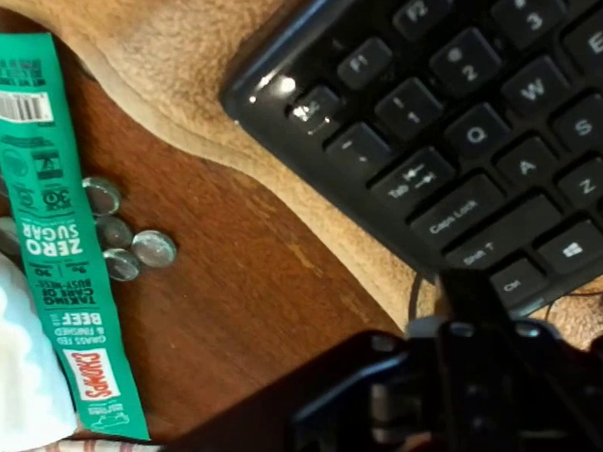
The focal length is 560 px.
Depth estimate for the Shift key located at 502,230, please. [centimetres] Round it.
Around 18 cm.
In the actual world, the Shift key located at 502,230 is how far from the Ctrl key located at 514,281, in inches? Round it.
Around 1 in.
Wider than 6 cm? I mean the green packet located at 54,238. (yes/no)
No.
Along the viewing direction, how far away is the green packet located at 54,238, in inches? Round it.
Around 9 in.
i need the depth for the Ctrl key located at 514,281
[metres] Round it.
Around 0.20 m.
